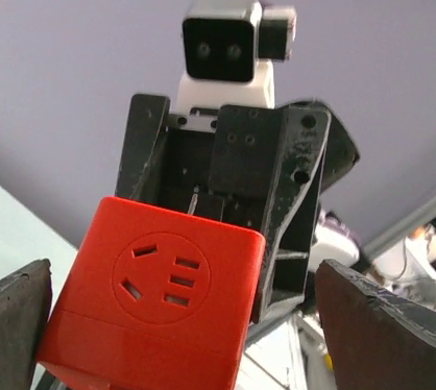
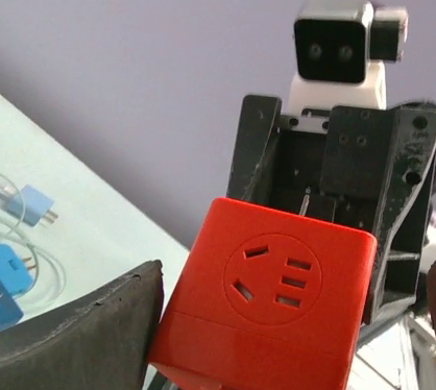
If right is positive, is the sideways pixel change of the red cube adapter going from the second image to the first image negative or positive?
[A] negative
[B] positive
A
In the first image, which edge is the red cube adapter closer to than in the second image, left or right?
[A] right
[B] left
B
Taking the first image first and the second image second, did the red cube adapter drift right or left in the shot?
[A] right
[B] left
A
